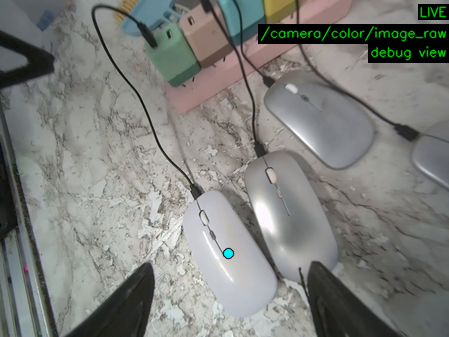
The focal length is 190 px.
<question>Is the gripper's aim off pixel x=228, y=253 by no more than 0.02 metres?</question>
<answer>No</answer>
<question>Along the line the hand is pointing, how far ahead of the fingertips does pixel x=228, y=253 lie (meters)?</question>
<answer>0.054 metres</answer>
